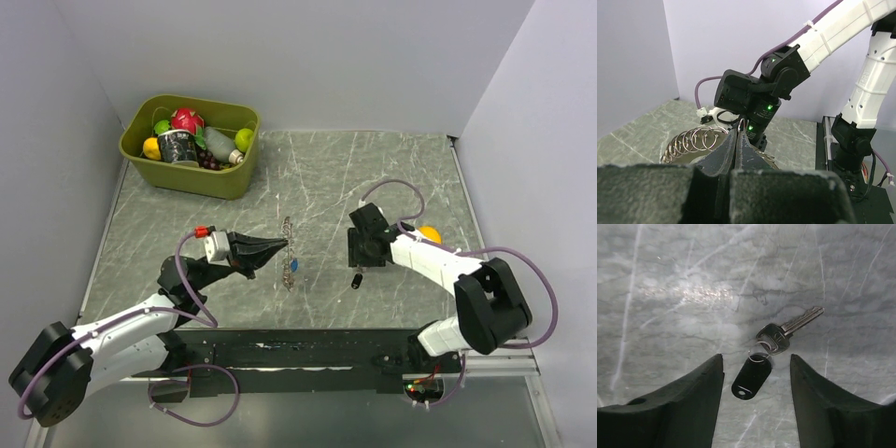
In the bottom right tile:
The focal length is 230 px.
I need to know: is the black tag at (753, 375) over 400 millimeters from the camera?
Nope
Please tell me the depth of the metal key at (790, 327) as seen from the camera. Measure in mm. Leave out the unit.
167
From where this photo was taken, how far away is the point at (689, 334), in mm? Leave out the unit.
181
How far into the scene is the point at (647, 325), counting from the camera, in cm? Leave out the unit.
18.2
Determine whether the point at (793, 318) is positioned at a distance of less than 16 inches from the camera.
Yep
